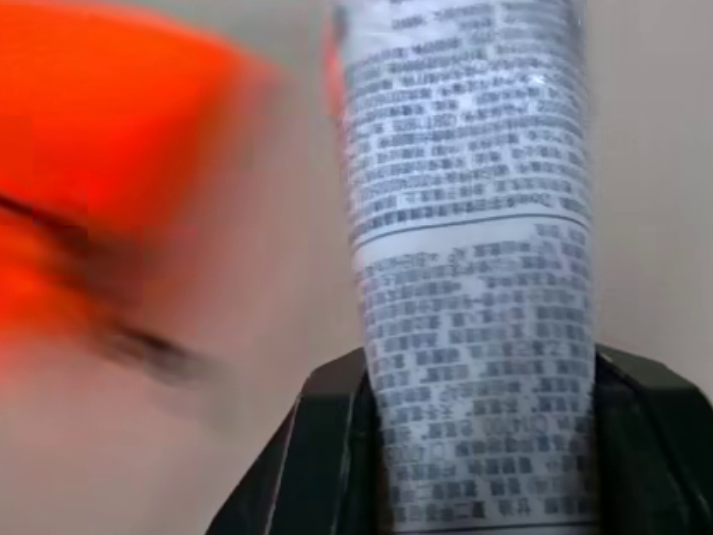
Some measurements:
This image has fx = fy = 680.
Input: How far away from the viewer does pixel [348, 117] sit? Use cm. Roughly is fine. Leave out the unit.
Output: 9
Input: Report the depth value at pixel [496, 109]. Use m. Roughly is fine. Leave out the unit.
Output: 0.08
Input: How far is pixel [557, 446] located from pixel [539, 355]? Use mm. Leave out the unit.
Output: 9
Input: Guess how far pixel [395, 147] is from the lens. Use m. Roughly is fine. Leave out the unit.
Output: 0.08
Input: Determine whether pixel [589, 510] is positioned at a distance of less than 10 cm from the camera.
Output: Yes
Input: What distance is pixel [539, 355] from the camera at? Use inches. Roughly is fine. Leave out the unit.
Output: 3
